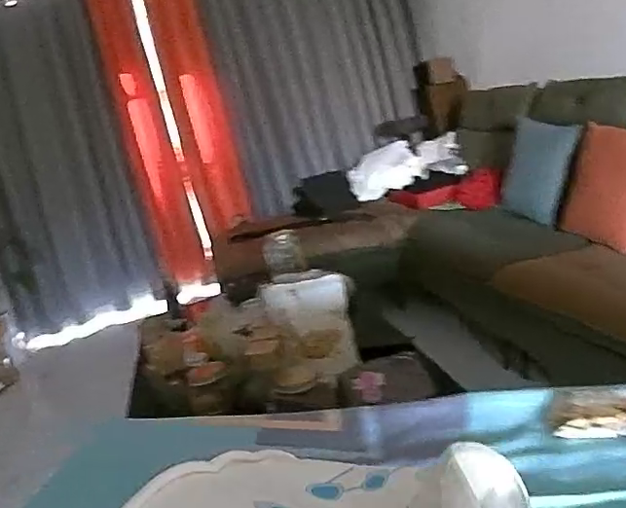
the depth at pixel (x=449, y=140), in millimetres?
~3251mm.
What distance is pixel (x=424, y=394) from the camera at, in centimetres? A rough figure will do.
~105cm.
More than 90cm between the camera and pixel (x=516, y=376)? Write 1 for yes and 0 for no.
1
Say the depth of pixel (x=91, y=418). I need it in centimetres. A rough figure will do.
~244cm.
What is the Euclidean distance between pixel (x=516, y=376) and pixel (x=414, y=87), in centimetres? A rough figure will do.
~264cm.
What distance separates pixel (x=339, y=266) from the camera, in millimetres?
~2454mm.
